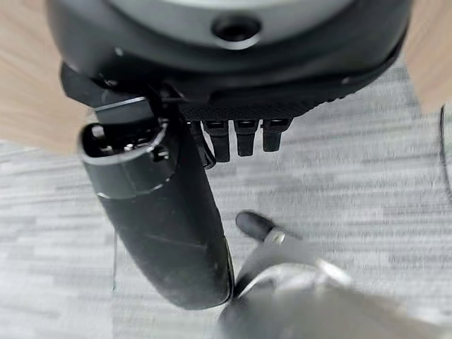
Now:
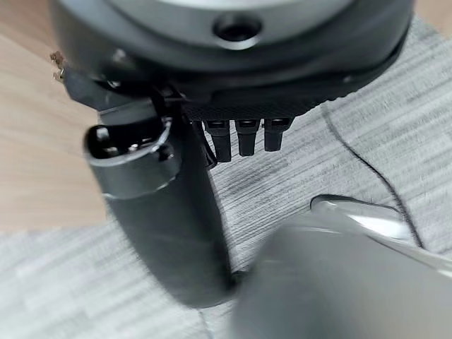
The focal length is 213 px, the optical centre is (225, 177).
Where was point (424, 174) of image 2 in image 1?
[337, 241]
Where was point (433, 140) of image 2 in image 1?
[359, 216]
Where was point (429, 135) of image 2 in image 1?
[358, 210]
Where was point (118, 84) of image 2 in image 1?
on the gripper
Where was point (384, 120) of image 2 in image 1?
[327, 179]
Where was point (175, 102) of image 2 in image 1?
on the gripper
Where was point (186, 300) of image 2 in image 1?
on the gripper
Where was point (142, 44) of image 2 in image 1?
on the gripper
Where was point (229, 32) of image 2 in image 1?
on the gripper
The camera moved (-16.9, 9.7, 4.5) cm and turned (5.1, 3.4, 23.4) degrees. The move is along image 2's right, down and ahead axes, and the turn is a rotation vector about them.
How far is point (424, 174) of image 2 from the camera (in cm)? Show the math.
Same point in image 1: (337, 241)
Lens distortion: small
Without the rotation = (337, 241) rotated by (-5.1, -3.4, -23.4) degrees = (343, 212)
Disparity in x = 343 - 424 = -81 px
Pixels from centre = 343 - 225 = 118 px
Depth = (focal length × move right - pixels from centre × move ahead) / disparity = (213 × (-16.9) - 118 × 4.5) / (-81) = (-3599.7 - 531) / (-81) = -4130.7 / (-81) = 51.0 cm
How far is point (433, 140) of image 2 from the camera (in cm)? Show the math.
Same point in image 1: (359, 216)
Lens distortion: small
Without the rotation = (359, 216) rotated by (-5.1, -3.4, -23.4) degrees = (351, 181)
Disparity in x = 351 - 433 = -82 px
Pixels from centre = 351 - 225 = 126 px
Depth = (focal length × move right - pixels from centre × move ahead) / disparity = (213 × (-16.9) - 126 × 4.5) / (-82) = (-3599.7 - 567) / (-82) = -4166.7 / (-82) = 50.8 cm
